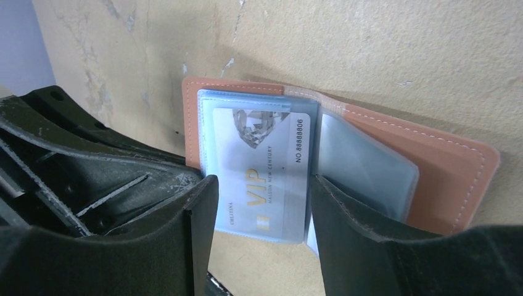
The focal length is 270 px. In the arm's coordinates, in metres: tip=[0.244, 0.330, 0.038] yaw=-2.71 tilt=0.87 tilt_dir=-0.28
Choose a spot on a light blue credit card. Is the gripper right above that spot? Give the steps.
Light blue credit card: at (262, 166)
Going straight down, the gripper lands at: (267, 178)
Offset right in the picture ≈ -0.003 m
Offset up in the picture ≈ 0.006 m
Picture right, in the arm's axes = (cos(yaw), sin(yaw)) = (cos(-2.71), sin(-2.71)) = (-0.908, -0.418)
Picture up, in the arm's axes = (-sin(yaw), cos(yaw)) = (0.418, -0.908)
Move = offset right * picture right + offset up * picture up = -0.003 * (-0.908, -0.418) + 0.006 * (0.418, -0.908) = (0.005, -0.004) m
Goal = tip + move = (0.244, 0.330) + (0.005, -0.004) = (0.249, 0.326) m
Length of the move = sqrt(0.005^2 + (-0.004)^2) = 0.006 m
Lined up (within 0.02 m)? 0.006 < 0.02, so yes
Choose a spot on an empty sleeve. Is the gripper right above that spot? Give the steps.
Empty sleeve: at (363, 163)
Going straight down, the gripper lands at: (267, 178)
Offset right in the picture ≈ 0.050 m
Offset up in the picture ≈ 0.020 m
Picture right, in the arm's axes = (cos(yaw), sin(yaw)) = (cos(-2.71), sin(-2.71)) = (-0.908, -0.418)
Picture up, in the arm's axes = (-sin(yaw), cos(yaw)) = (0.418, -0.908)
Move = offset right * picture right + offset up * picture up = 0.050 * (-0.908, -0.418) + 0.020 * (0.418, -0.908) = (-0.037, -0.039) m
Goal = tip + move = (0.244, 0.330) + (-0.037, -0.039) = (0.207, 0.291) m
Length of the move = sqrt((-0.037)^2 + (-0.039)^2) = 0.054 m
Lined up (within 0.02 m)? 0.054 >= 0.02, so no
